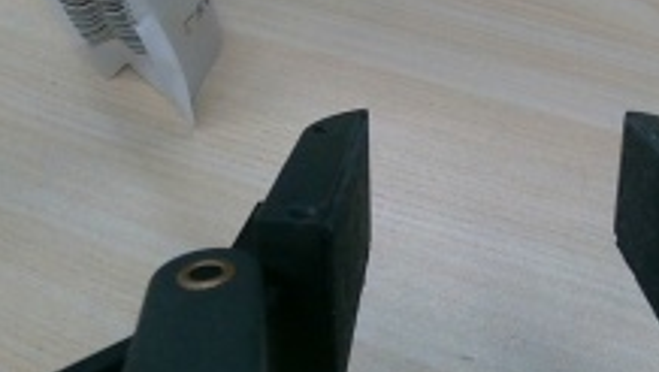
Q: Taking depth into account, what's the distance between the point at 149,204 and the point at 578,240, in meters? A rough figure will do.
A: 0.11 meters
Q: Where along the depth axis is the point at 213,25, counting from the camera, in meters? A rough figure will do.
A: 0.20 meters
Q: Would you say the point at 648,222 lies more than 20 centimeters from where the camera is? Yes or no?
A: No
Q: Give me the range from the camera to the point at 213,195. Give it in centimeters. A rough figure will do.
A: 18 centimeters
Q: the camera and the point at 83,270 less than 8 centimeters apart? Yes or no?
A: No
